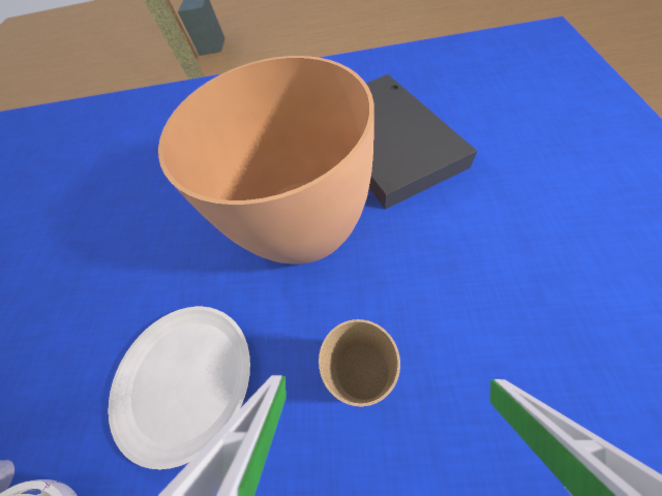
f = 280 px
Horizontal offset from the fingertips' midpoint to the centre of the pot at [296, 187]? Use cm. 21.9 cm
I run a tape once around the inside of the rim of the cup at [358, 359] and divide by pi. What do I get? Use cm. 5.3 cm
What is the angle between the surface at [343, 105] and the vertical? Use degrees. 2 degrees
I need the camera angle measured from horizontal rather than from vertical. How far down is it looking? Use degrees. 60 degrees
